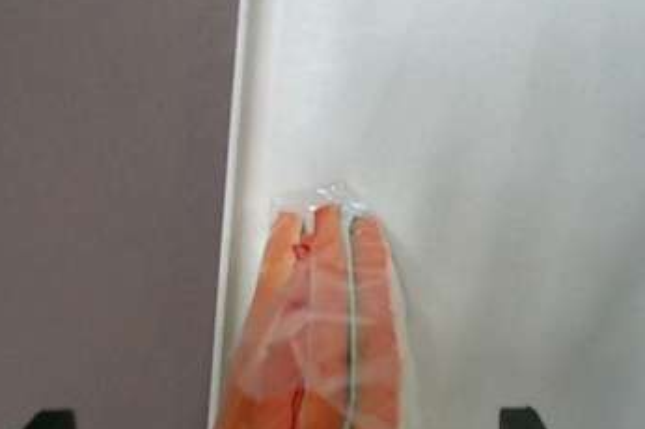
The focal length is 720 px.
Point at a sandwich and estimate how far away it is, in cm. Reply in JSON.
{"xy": [317, 385], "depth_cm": 20.5}
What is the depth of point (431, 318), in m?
0.265
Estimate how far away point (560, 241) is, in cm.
25.8
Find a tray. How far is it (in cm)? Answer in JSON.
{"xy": [610, 189], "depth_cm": 25.4}
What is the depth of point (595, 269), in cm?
25.8
